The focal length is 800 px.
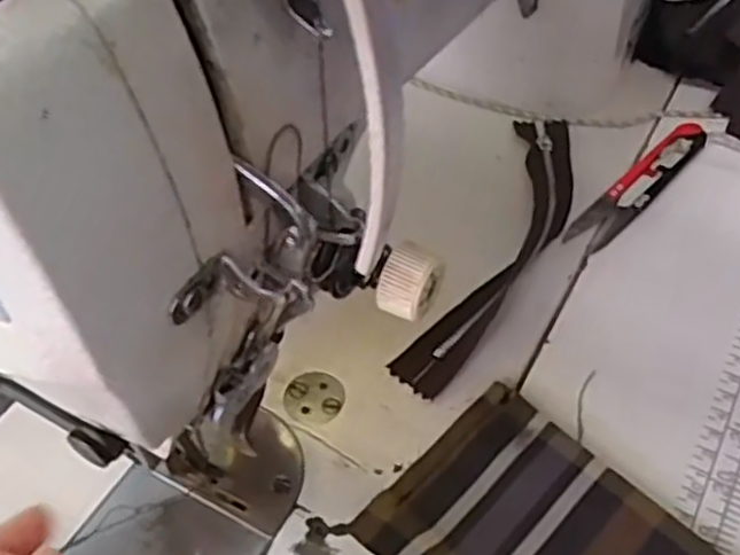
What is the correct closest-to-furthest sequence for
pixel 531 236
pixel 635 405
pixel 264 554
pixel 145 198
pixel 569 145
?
pixel 145 198 < pixel 264 554 < pixel 635 405 < pixel 531 236 < pixel 569 145

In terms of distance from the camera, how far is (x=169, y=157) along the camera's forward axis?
0.151 metres

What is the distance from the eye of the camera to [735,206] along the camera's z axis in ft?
1.313

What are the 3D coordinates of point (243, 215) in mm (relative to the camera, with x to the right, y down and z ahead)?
(-28, -14, 179)

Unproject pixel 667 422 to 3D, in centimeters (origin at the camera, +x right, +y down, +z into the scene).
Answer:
(12.0, 5.9, 32.1)

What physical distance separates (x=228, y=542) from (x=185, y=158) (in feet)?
0.615

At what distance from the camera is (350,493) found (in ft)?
1.008

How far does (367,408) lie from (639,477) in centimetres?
11.0

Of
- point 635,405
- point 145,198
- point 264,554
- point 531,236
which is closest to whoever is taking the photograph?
point 145,198

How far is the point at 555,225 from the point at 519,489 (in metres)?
0.142

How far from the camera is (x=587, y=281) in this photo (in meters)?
0.371

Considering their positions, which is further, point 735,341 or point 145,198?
point 735,341

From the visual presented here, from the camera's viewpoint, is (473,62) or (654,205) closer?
(654,205)

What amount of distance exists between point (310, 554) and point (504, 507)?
0.243 feet

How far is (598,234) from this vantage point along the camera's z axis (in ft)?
1.275

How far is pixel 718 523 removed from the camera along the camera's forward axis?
296 mm

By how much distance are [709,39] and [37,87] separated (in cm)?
42.1

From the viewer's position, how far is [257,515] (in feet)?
0.993

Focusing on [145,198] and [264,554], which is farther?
[264,554]

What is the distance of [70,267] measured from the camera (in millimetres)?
141

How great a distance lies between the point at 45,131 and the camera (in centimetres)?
12.9

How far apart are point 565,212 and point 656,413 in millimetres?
117

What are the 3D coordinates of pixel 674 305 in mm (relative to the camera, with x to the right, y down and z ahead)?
(139, 13, 364)
